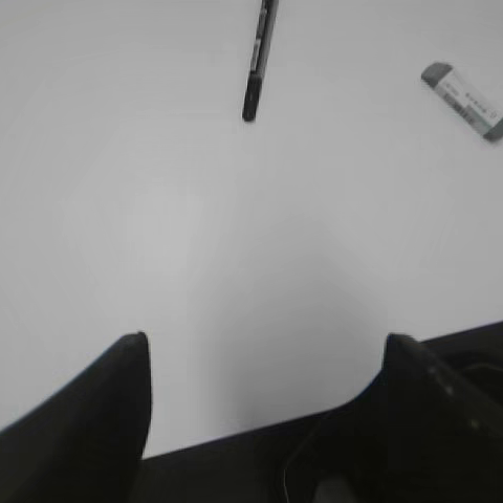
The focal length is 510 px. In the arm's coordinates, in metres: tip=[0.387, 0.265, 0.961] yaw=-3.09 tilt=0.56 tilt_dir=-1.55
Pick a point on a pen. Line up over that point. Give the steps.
Pen: pixel (252, 102)
Where the gripper would land: (253, 352)
Error right in the image ≈ -0.002 m
Error up in the image ≈ 0.157 m
Image right, in the arm's axes = (cos(yaw), sin(yaw)) = (cos(-3.09), sin(-3.09)) = (-0.999, -0.052)
Image up, in the arm's axes = (-sin(yaw), cos(yaw)) = (0.052, -0.999)
Move = error right × image right + error up × image up = -0.002 × (-0.999, -0.052) + 0.157 × (0.052, -0.999) = (0.010, -0.157) m
Goal = tip + move = (0.387, 0.265) + (0.010, -0.157) = (0.397, 0.108) m
Distance to move = √(0.010² + (-0.157)²) = 0.157 m
Already lined up (within 0.02 m)? 0.157 ≥ 0.02, so no
